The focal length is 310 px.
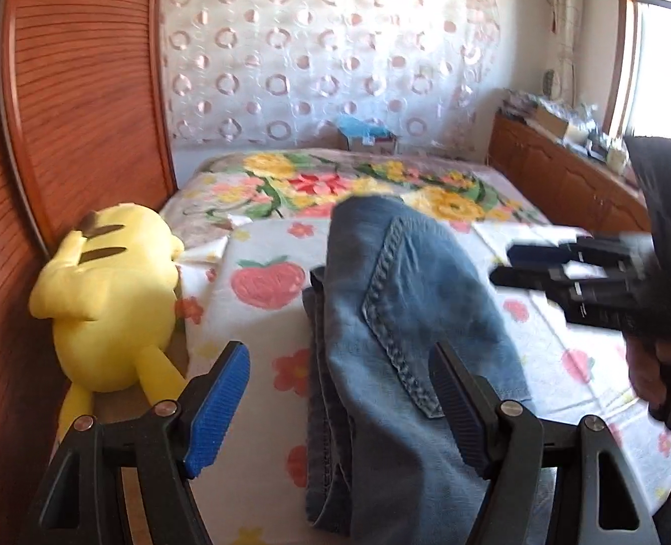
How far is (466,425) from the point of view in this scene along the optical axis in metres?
0.074

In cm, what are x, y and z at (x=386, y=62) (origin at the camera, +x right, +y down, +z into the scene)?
(33.4, -137.7, 167.2)

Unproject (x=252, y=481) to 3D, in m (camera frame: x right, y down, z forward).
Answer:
(-0.057, 0.143, 0.172)

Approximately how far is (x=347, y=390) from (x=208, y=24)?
85.69 inches

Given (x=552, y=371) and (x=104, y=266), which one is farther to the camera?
(x=104, y=266)

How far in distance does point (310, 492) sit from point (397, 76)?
2184 mm

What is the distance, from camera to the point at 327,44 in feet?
5.142

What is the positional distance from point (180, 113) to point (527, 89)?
2589 mm

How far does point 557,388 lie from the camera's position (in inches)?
8.78

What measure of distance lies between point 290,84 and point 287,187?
107.8cm

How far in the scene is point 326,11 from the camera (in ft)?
4.631

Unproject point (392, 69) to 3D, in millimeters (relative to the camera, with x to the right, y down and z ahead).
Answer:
(374, -1342, 1710)

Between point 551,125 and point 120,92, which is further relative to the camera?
point 551,125

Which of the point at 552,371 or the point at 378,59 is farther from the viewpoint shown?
the point at 378,59

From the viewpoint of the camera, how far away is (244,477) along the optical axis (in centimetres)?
17.3

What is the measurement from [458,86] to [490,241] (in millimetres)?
1945

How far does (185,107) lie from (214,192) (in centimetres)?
124.6

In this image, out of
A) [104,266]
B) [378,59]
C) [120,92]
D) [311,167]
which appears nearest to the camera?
[104,266]

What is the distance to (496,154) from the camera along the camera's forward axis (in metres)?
2.024

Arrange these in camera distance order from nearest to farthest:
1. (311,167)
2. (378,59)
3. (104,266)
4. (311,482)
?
(311,482)
(104,266)
(311,167)
(378,59)

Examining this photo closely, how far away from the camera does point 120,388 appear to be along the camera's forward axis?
0.383 meters

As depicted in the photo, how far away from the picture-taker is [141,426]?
62 millimetres

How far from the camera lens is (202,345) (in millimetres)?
254
